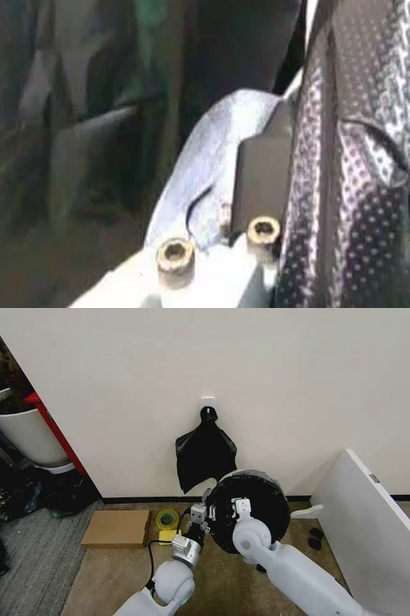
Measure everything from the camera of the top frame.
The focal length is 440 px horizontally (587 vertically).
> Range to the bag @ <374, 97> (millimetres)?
86 mm
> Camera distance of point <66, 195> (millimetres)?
342 mm
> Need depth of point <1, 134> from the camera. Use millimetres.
289 mm
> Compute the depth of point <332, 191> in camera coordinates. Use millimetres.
89 mm
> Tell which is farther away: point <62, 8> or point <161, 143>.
point <161, 143>
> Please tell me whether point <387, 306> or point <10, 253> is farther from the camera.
point <10, 253>
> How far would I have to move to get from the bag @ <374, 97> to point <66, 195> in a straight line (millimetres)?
292 mm
